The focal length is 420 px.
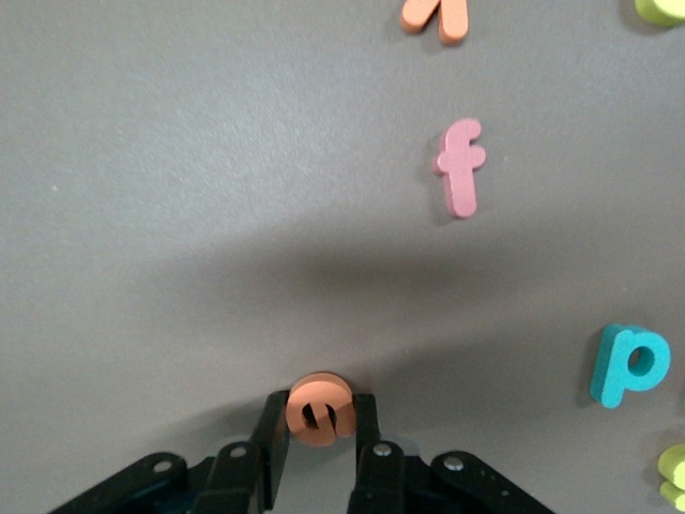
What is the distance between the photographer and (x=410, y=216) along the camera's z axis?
0.151 metres

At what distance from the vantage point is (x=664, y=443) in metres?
0.169

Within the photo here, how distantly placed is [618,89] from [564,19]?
32 mm

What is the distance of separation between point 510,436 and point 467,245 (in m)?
0.079

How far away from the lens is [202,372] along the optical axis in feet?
0.504

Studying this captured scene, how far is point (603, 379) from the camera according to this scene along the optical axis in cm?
15.8

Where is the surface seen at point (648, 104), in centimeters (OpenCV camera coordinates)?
(11.1, -5.8, 15.1)

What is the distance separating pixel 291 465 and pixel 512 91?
16.2 centimetres

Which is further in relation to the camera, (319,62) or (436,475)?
(319,62)

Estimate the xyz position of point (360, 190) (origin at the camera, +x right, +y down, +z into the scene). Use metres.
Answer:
(0.005, -0.026, 0.149)

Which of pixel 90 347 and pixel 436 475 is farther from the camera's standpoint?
pixel 90 347

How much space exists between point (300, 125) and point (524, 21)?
0.087 metres

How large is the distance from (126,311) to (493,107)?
151 millimetres

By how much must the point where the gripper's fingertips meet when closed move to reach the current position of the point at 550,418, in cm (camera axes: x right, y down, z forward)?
(9.2, 0.0, 0.0)

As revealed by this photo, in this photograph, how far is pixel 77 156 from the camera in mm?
142

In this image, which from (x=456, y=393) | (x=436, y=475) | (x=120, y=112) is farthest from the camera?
(x=456, y=393)

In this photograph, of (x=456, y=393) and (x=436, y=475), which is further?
(x=456, y=393)

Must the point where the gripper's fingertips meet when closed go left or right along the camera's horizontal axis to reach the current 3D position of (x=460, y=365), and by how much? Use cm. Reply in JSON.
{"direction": "right", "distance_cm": 5.5}

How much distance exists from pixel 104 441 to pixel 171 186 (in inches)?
3.90

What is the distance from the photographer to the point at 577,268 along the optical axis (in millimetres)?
157

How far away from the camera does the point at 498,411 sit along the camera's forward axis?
0.163m

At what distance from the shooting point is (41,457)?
0.154m

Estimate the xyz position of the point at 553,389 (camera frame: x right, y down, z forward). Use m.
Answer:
(0.082, 0.051, 0.163)

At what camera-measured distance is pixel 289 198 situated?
0.485 ft

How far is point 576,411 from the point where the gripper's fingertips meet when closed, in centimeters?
10.3

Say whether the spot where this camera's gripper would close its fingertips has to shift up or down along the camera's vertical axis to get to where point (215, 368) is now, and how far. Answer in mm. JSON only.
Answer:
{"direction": "up", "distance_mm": 22}

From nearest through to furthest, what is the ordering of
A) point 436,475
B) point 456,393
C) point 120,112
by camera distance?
point 436,475 → point 120,112 → point 456,393
